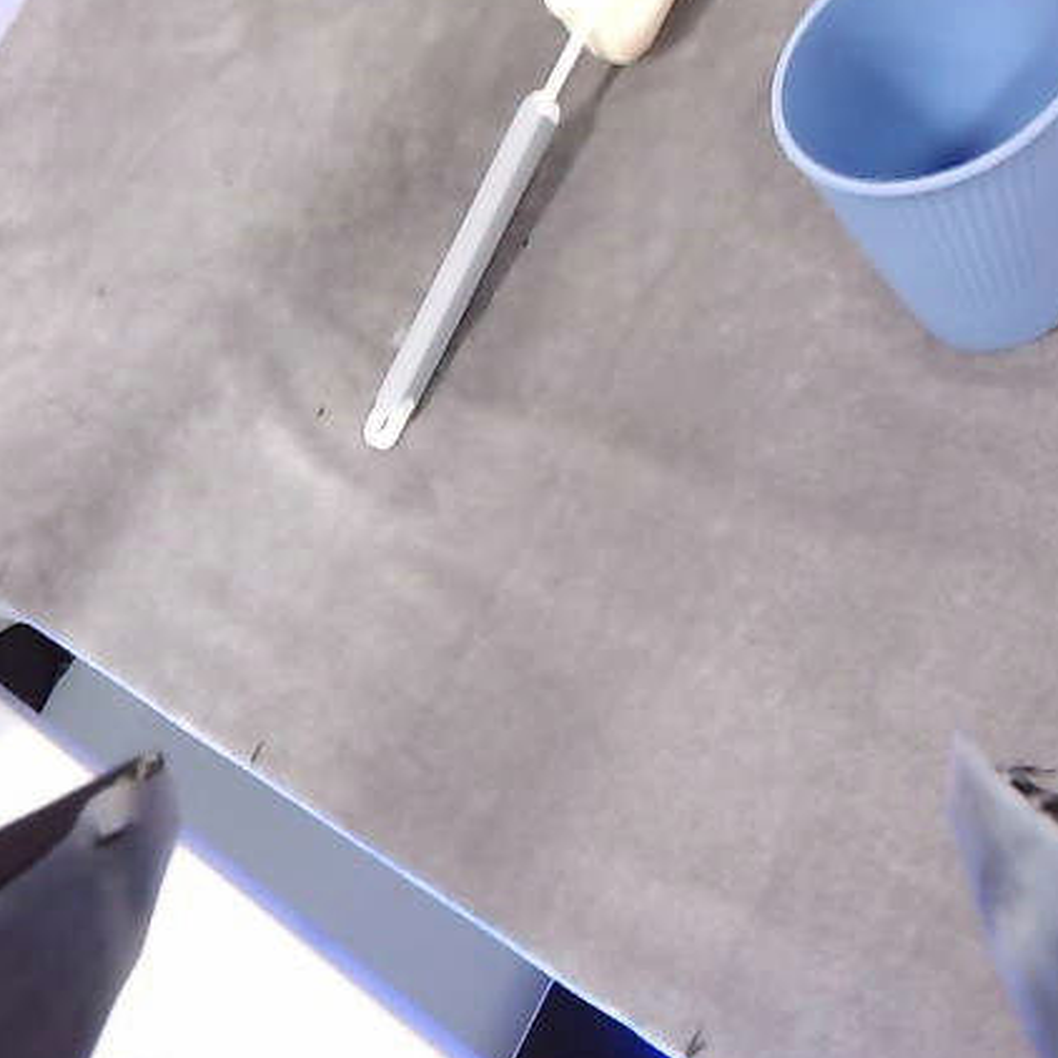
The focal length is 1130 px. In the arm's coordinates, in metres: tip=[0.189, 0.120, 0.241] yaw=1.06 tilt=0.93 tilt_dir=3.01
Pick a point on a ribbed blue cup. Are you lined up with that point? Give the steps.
Ribbed blue cup: pixel (936, 91)
Going straight down, the gripper lands at: (947, 1020)
Gap right in the picture: about 0.045 m
Gap up in the picture: about 0.258 m
Picture right, in the arm's axes = (cos(yaw), sin(yaw)) = (cos(1.06), sin(1.06)) = (0.489, 0.872)
Picture up, in the arm's axes = (-sin(yaw), cos(yaw)) = (-0.872, 0.489)
Move = gap right * picture right + gap up * picture up = 0.045 * (0.489, 0.872) + 0.258 * (-0.872, 0.489) = (-0.203, 0.165) m
Goal = tip + move = (0.189, 0.120) + (-0.203, 0.165) = (-0.014, 0.285) m
Length of the move = sqrt((-0.203)^2 + 0.165^2) = 0.262 m
Lined up (within 0.02 m)? 0.262 >= 0.02, so no
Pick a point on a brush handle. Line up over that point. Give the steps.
Brush handle: pixel (522, 144)
Going straight down, the gripper lands at: (947, 1020)
Gap right in the picture: about -0.122 m
Gap up in the picture: about 0.349 m
Picture right, in the arm's axes = (cos(yaw), sin(yaw)) = (cos(1.06), sin(1.06)) = (0.489, 0.872)
Picture up, in the arm's axes = (-sin(yaw), cos(yaw)) = (-0.872, 0.489)
Move = gap right * picture right + gap up * picture up = -0.122 * (0.489, 0.872) + 0.349 * (-0.872, 0.489) = (-0.364, 0.064) m
Goal = tip + move = (0.189, 0.120) + (-0.364, 0.064) = (-0.175, 0.184) m
Length of the move = sqrt((-0.364)^2 + 0.064^2) = 0.370 m
Lined up to begin with (within 0.02 m)? 0.370 >= 0.02, so no
